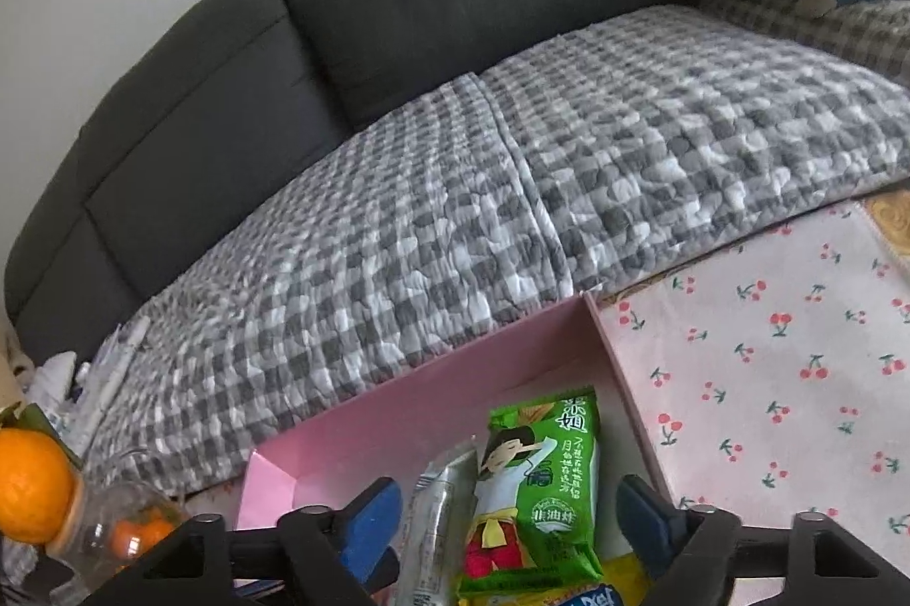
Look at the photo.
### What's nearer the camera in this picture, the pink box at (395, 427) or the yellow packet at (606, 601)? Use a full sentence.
Between the pink box at (395, 427) and the yellow packet at (606, 601), the one more in the foreground is the yellow packet.

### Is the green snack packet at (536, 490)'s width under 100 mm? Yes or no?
yes

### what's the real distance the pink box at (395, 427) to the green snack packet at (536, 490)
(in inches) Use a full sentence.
The distance from the pink box at (395, 427) to the green snack packet at (536, 490) is 5.9 in.

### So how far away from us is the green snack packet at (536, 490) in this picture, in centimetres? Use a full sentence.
The depth of the green snack packet at (536, 490) is 18.2 cm.

